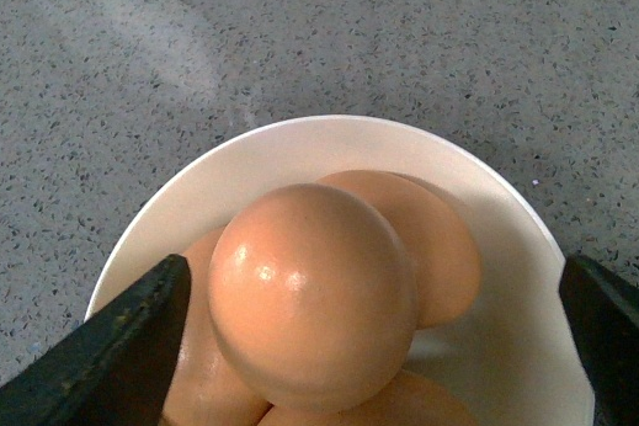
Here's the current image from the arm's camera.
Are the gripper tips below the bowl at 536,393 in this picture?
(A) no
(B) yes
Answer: A
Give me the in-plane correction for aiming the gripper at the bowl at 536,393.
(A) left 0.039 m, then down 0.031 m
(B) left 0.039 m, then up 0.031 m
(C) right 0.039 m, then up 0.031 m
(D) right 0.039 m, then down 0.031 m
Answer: D
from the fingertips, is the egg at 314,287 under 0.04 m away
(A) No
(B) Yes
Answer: B
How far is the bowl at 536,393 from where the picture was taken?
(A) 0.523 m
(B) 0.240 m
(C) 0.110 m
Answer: C
